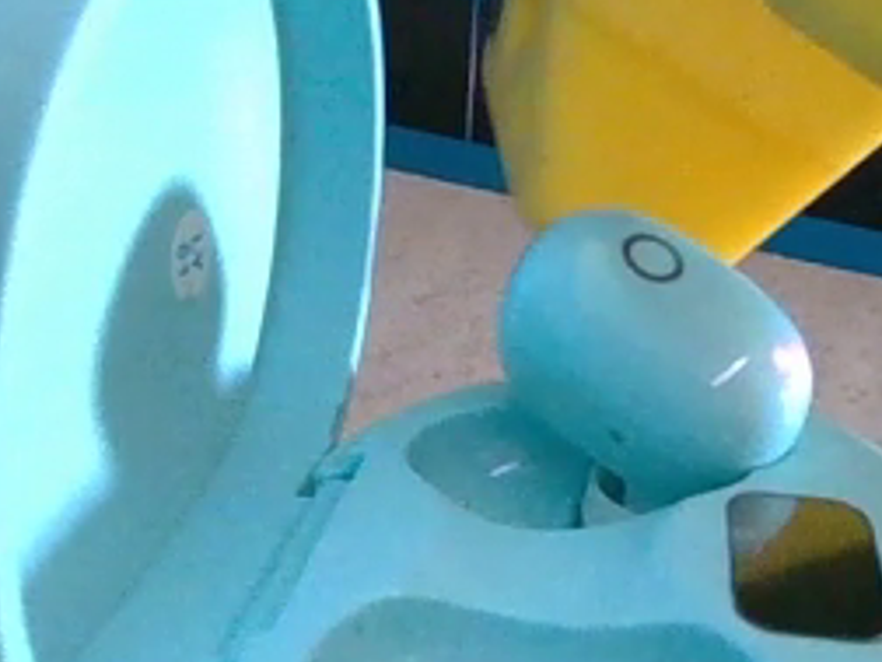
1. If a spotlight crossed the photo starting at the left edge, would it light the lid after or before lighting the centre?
before
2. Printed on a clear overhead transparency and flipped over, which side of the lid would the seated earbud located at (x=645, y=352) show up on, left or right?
left
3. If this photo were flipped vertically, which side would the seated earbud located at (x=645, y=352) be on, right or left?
right
